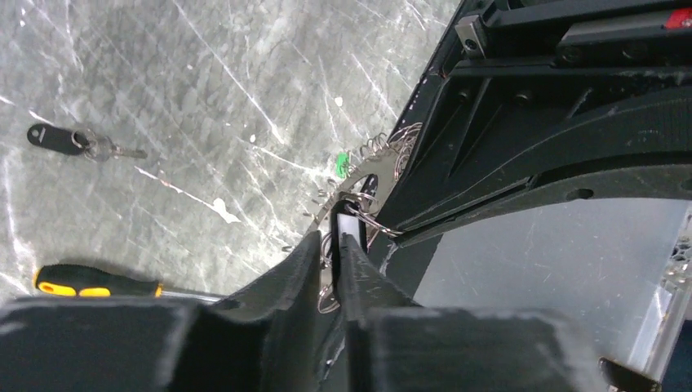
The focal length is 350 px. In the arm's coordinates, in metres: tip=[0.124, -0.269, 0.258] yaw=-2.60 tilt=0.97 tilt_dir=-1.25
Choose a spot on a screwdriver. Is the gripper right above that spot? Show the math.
Screwdriver: at (61, 279)
Where the gripper would land: (273, 223)
Error right in the picture ~ -0.186 m
Error up in the picture ~ -0.049 m
Picture right, in the arm's axes = (cos(yaw), sin(yaw)) = (cos(-2.60), sin(-2.60)) = (-0.857, -0.516)
Picture up, in the arm's axes = (-sin(yaw), cos(yaw)) = (0.516, -0.857)
Move = error right * picture right + error up * picture up = -0.186 * (-0.857, -0.516) + (-0.049) * (0.516, -0.857) = (0.134, 0.138) m
Goal = tip + move = (0.124, -0.269) + (0.134, 0.138) = (0.258, -0.131) m
Length of the move = sqrt(0.134**2 + 0.138**2) = 0.192 m
Lined up (within 0.02 m)? 0.192 >= 0.02, so no
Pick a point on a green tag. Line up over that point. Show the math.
Green tag: at (342, 158)
Where the gripper would land: (273, 223)
Error right in the picture ~ 0.076 m
Error up in the picture ~ 0.074 m
Picture right, in the arm's axes = (cos(yaw), sin(yaw)) = (cos(-2.60), sin(-2.60)) = (-0.857, -0.516)
Picture up, in the arm's axes = (-sin(yaw), cos(yaw)) = (0.516, -0.857)
Move = error right * picture right + error up * picture up = 0.076 * (-0.857, -0.516) + 0.074 * (0.516, -0.857) = (-0.027, -0.103) m
Goal = tip + move = (0.124, -0.269) + (-0.027, -0.103) = (0.097, -0.372) m
Length of the move = sqrt((-0.027)**2 + (-0.103)**2) = 0.106 m
Already lined up (within 0.02 m)? 0.106 >= 0.02, so no
